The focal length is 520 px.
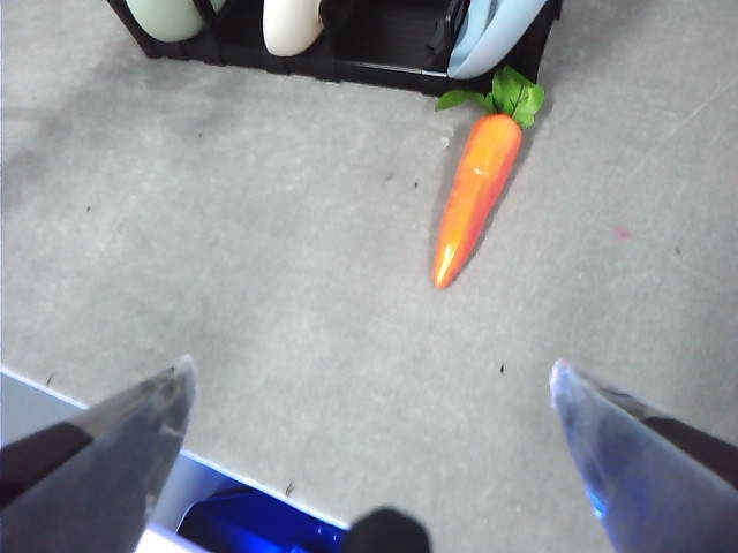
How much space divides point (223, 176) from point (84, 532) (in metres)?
0.403

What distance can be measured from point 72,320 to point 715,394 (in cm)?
46.9

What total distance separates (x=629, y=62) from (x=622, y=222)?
15.2 centimetres

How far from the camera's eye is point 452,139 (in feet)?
1.424

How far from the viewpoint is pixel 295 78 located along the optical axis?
494mm

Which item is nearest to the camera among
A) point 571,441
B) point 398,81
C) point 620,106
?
point 571,441

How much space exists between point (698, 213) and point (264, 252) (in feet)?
1.056

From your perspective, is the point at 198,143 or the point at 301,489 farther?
the point at 198,143

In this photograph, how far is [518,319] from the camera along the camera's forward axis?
362 millimetres

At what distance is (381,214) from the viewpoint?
41.5 cm

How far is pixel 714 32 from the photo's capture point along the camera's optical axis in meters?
0.428

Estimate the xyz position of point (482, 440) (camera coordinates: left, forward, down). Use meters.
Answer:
(-0.067, 0.334, 0.107)

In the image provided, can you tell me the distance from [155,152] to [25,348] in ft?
0.659

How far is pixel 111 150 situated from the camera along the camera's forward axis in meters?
0.499

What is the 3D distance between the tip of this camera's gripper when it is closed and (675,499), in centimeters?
6.9

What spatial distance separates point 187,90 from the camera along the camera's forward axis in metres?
0.514

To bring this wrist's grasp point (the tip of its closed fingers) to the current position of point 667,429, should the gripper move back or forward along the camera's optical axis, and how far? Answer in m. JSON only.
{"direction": "back", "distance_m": 0.036}

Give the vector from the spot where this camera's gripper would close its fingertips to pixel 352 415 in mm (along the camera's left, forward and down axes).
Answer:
(18, 222, 70)

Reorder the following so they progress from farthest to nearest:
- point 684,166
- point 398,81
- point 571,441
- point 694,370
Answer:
point 398,81 > point 684,166 > point 694,370 > point 571,441

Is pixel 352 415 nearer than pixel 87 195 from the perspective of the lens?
Yes

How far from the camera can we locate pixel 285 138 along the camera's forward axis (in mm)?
465

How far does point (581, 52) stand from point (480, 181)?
16.9 centimetres

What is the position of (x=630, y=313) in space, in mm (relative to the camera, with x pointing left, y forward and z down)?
(-169, 350, 26)

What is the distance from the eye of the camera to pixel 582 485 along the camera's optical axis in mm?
314

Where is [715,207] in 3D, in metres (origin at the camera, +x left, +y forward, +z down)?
(-0.238, 0.368, -0.047)

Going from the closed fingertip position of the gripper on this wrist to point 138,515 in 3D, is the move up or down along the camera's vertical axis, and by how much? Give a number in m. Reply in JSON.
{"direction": "down", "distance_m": 0.022}

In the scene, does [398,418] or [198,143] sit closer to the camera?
[398,418]
